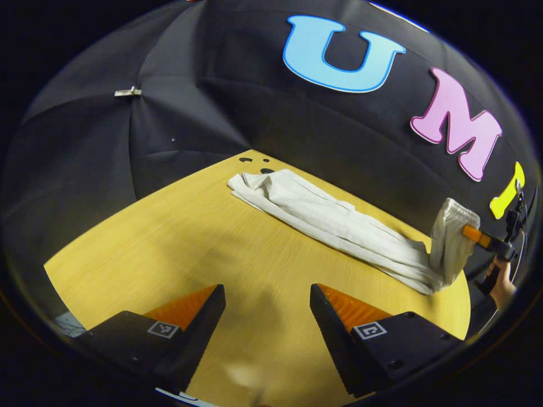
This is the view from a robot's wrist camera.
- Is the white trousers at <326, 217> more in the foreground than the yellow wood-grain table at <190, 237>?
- no
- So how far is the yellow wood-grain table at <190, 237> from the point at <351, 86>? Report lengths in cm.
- Looks like 54.8cm.
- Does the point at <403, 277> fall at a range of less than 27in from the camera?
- yes
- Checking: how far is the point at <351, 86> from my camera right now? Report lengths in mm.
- It's roughly 348mm from the lens.
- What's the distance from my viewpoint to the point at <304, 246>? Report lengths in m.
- Its depth is about 0.346m.
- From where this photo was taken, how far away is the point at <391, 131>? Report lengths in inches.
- That's 15.1in.
